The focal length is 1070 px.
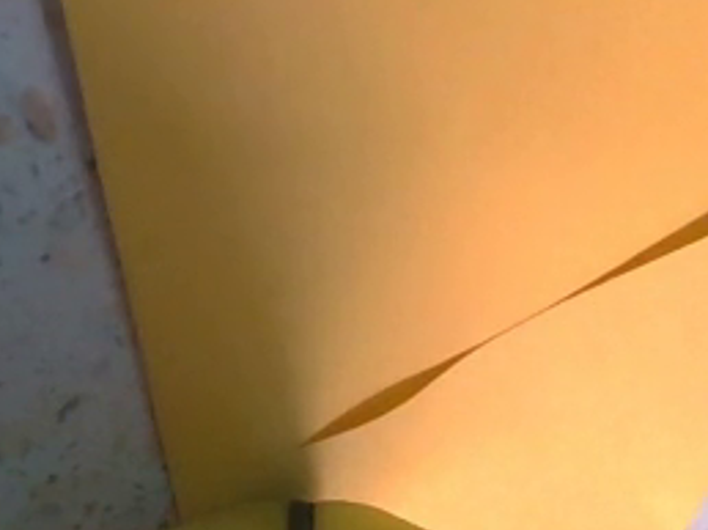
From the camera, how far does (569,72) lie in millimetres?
89

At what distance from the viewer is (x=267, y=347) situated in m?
0.085

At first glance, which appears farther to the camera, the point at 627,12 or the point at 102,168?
the point at 627,12

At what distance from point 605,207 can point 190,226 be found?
0.140 feet

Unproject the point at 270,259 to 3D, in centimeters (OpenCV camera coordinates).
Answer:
(-0.6, -0.1, 8.0)

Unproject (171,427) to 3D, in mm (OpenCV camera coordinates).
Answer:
(-14, 12, 83)

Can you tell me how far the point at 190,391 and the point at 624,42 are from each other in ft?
0.152

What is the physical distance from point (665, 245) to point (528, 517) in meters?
0.032

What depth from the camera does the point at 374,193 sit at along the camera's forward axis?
83 millimetres

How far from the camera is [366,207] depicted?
83 millimetres

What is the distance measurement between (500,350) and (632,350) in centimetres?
2.0

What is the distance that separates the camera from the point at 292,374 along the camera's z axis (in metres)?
0.087

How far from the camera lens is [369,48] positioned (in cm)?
7.6

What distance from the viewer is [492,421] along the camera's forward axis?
0.105 metres

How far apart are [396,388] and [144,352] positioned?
26 millimetres

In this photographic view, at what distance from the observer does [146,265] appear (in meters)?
0.074

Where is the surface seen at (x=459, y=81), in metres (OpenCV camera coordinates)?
(0.008, -0.014, 0.083)

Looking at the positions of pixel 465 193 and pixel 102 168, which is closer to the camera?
pixel 102 168

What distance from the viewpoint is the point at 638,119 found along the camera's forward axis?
3.81 inches
